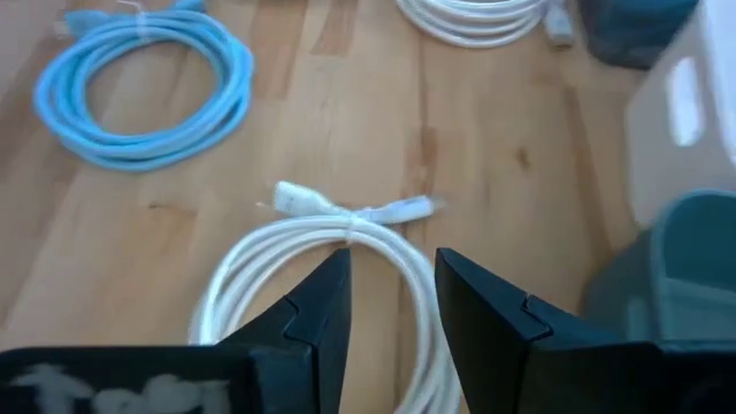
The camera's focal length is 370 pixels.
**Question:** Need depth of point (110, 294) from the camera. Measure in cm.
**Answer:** ~21.4 centimeters

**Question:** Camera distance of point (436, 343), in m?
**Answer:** ~0.191 meters

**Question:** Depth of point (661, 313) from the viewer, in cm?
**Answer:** ~13.9 centimeters

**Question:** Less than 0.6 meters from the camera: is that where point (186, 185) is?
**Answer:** Yes

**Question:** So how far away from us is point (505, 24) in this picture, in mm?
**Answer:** ~309 millimeters

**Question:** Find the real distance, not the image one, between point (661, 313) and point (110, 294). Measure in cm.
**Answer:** ~27.0 centimeters

